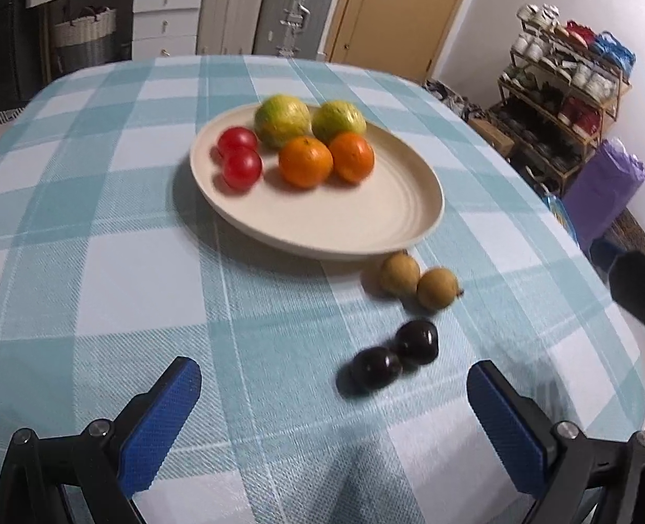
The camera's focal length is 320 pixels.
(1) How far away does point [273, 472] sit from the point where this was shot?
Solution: about 11.8 centimetres
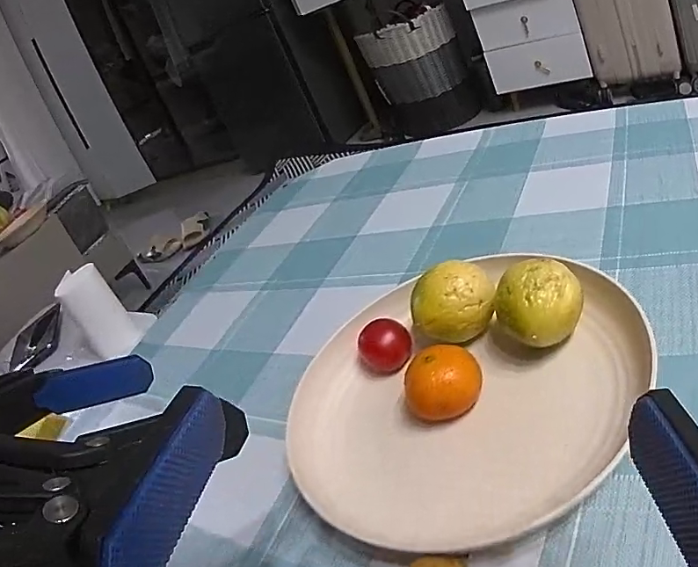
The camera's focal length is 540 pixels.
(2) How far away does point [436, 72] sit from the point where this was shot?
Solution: about 175.0 centimetres
